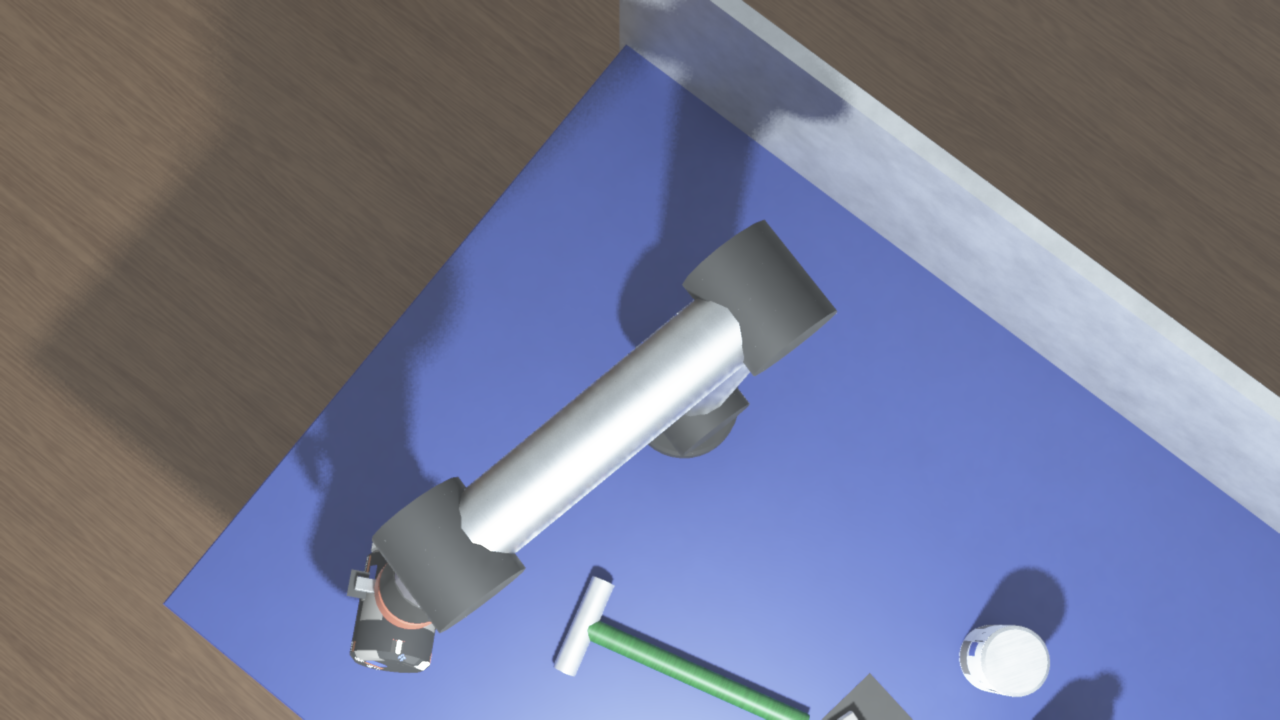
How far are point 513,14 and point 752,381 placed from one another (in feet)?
3.581

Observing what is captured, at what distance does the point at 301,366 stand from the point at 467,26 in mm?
650

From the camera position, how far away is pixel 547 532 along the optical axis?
1703 mm

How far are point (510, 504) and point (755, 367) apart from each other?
0.246m

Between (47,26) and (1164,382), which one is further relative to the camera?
(47,26)

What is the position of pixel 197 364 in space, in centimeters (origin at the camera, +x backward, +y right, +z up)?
(-245.3, -73.1, -0.7)

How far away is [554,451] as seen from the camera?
1296mm

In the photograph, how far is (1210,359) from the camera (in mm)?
1456

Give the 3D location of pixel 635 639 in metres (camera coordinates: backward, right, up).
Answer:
(-1.664, -0.005, -0.313)

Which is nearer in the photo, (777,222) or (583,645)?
(583,645)

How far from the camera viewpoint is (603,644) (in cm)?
166.2

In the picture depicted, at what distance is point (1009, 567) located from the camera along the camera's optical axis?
1.703 meters

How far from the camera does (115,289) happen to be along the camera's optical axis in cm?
247.2

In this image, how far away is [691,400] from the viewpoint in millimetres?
1309

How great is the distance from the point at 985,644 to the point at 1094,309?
373mm

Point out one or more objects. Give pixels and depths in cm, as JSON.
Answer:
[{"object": "can", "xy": [1005, 659], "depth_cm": 157.7}]

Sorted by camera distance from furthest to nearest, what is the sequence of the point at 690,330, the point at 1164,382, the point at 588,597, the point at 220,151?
the point at 220,151 → the point at 588,597 → the point at 1164,382 → the point at 690,330

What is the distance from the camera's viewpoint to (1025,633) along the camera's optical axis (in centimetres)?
158.2
